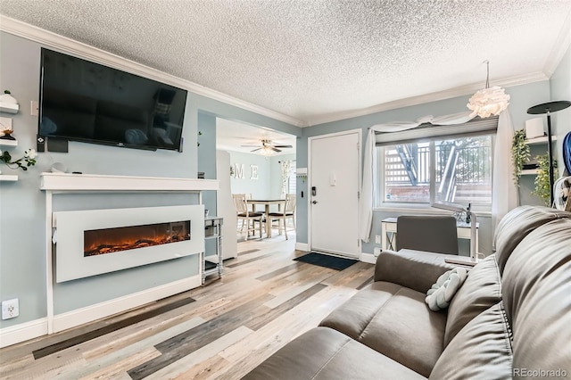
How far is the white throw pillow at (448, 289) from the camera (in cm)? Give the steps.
Opposite edges: (461, 266), (432, 310)
Real size ≈ 28.5 cm
Apparent size = √((461 - 432)² + (310 - 266)²) = 53 px
Focal length ≈ 250 px
Distance = focal length · real size / apparent size = 250 · 28.5 / 53 = 134.4 cm
